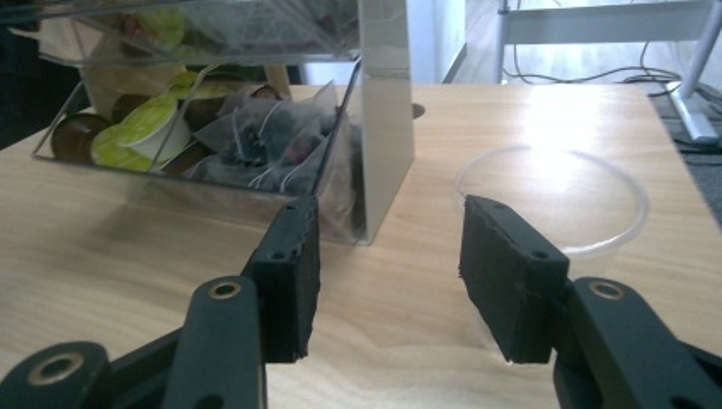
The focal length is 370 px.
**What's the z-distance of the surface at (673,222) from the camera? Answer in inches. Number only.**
9.7

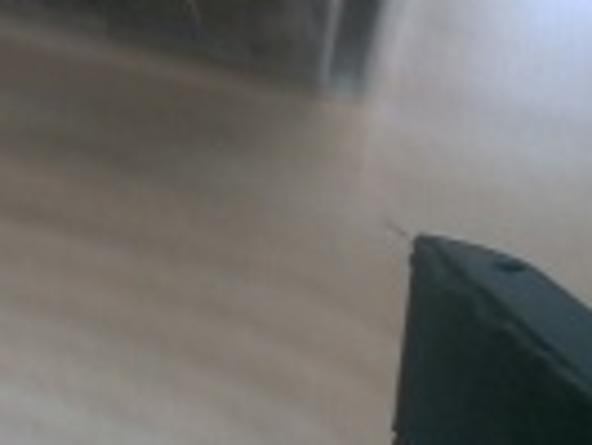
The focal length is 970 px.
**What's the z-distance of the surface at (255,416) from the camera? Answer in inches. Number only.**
7.1

